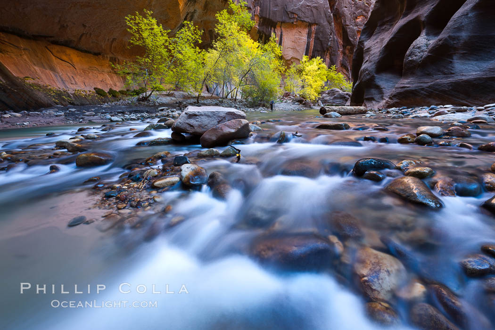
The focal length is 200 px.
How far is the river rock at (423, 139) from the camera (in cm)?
301.2
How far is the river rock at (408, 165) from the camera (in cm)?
207.6
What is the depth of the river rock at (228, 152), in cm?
294.1
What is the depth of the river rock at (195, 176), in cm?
214.7
